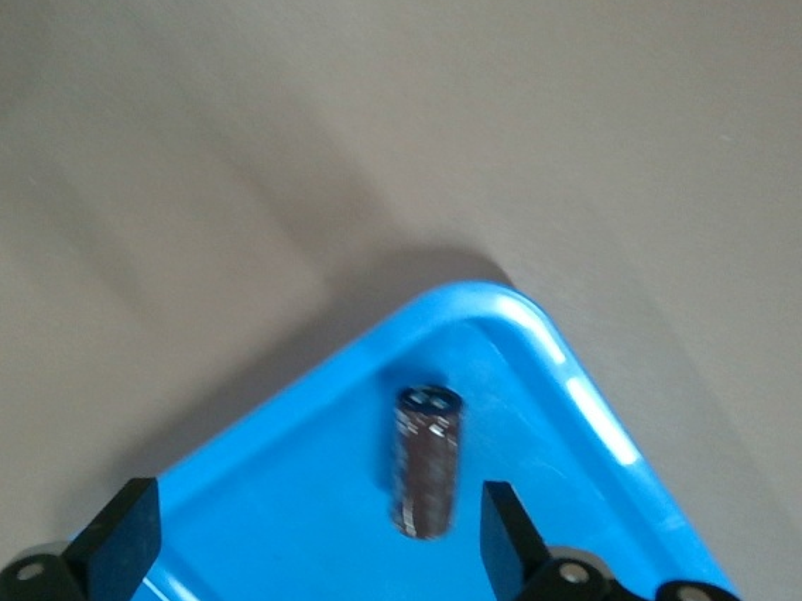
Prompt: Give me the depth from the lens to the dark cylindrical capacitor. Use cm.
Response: 22.4cm

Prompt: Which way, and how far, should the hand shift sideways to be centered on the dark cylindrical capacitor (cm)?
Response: Right: 4.0cm

